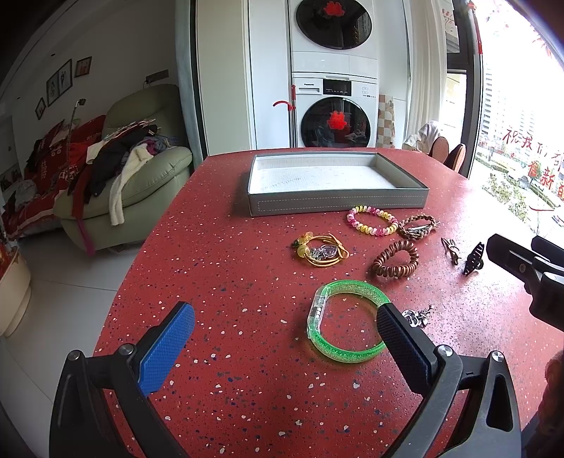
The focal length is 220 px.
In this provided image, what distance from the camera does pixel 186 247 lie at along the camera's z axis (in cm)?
26.2

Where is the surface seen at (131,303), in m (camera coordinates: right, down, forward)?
(-0.165, 0.068, 0.186)

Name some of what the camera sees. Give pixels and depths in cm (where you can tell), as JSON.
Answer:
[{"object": "green armchair", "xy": [141, 176], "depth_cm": 85.0}, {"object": "pink-yellow spiral band", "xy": [371, 218]}, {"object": "grey tray", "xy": [337, 203], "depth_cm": 29.9}, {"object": "gold bracelet", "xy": [321, 251]}, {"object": "table", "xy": [246, 370], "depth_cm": 13.9}, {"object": "braided brown bracelet", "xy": [417, 226]}]

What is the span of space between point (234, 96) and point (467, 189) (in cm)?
111.6

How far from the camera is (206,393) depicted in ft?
0.40

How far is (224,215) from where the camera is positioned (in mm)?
319

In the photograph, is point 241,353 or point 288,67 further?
point 288,67

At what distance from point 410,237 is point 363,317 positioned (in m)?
0.14

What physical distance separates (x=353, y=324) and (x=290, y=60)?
1.50 m

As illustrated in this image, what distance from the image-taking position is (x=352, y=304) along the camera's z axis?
0.598 ft

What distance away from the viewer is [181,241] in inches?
10.74

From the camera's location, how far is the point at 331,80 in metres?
1.11

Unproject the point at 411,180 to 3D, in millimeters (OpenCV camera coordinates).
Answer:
(238, -114, 347)

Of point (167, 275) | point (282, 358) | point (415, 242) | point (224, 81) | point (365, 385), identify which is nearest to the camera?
point (365, 385)

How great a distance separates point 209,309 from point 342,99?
4.874ft

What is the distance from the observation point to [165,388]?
0.12 meters

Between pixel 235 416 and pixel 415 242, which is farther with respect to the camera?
pixel 415 242

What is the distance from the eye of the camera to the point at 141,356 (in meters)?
0.06
